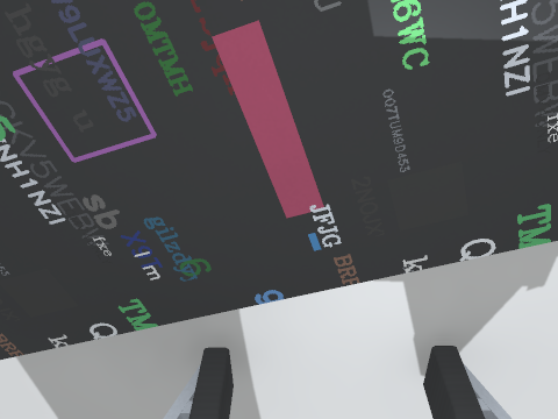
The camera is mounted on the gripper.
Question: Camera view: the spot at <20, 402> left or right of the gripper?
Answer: left

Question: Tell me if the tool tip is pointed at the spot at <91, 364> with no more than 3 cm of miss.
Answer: no

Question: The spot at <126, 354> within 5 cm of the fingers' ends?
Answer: no

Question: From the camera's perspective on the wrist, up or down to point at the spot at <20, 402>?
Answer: down

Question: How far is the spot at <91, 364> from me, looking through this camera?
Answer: 13.7 cm

